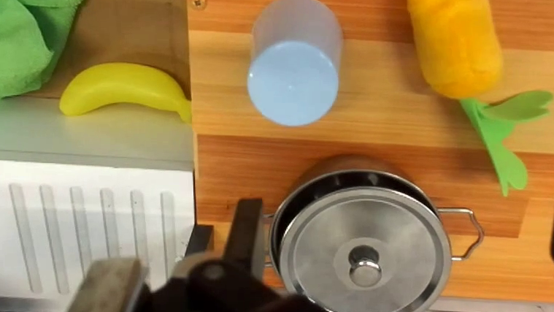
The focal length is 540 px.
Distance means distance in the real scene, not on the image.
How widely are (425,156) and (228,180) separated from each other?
4.67 inches

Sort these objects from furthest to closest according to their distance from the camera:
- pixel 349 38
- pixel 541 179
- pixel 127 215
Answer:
pixel 127 215
pixel 541 179
pixel 349 38

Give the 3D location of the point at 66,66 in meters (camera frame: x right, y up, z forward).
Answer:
(-0.150, 0.065, 0.399)

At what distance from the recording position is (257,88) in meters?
0.227

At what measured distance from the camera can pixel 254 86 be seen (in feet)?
0.744

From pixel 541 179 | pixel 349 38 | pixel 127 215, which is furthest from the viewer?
pixel 127 215

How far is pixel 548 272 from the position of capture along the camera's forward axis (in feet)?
1.109

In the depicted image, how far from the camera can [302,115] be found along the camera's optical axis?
0.231m

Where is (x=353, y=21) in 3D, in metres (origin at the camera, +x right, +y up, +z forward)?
(0.040, 0.070, 0.277)

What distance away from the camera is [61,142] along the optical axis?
35.7 cm

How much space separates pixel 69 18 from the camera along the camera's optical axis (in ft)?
1.231

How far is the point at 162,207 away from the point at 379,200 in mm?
136

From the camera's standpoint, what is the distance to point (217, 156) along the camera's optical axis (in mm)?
320

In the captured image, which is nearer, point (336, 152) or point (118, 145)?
point (336, 152)

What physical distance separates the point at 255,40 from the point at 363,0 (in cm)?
6.5

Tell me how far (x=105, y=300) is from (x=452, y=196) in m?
0.258

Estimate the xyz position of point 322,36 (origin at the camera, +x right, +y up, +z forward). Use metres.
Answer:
(0.020, 0.053, 0.235)

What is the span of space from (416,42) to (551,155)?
0.375 feet

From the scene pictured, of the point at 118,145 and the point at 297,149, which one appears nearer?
the point at 297,149

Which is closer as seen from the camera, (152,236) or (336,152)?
(336,152)

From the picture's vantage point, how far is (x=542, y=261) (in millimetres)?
335

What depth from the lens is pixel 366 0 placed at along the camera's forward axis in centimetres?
27.1

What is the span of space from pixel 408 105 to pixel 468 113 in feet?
0.115
